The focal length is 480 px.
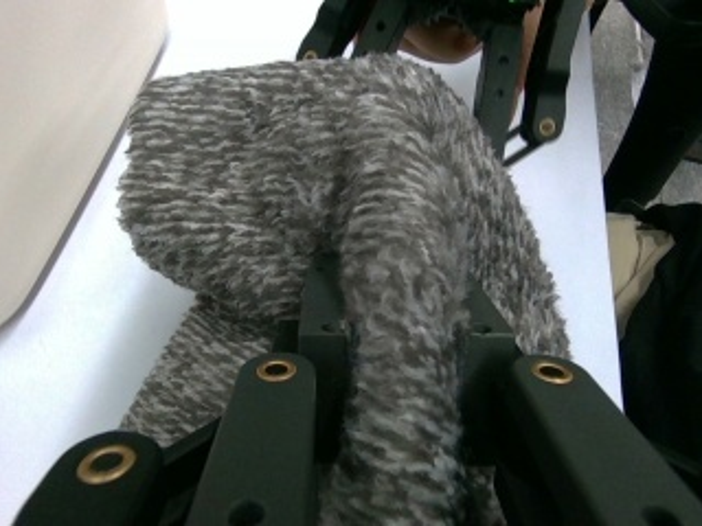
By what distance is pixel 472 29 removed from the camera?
0.159 meters

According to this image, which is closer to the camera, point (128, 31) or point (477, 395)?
point (477, 395)

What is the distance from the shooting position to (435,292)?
77mm

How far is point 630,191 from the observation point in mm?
532

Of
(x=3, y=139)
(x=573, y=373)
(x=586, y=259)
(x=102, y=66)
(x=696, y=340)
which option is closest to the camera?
(x=573, y=373)

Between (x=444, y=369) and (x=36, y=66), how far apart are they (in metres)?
0.216

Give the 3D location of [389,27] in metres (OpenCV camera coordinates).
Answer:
(0.013, -0.078, 0.157)

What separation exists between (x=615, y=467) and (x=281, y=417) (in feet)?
0.127

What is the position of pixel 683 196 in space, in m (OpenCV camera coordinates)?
(0.835, -0.168, 1.202)

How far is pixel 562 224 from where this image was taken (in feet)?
0.895

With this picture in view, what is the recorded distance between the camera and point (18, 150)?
19.8cm

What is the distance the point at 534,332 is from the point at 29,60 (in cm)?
21.8

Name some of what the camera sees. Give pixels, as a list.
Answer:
- knit [338,220]

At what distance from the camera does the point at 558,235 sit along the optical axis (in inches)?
10.57

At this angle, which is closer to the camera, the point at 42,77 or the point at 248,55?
the point at 42,77

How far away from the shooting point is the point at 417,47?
21.5 cm

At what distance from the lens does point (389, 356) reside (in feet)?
0.240

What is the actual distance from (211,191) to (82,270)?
173 mm
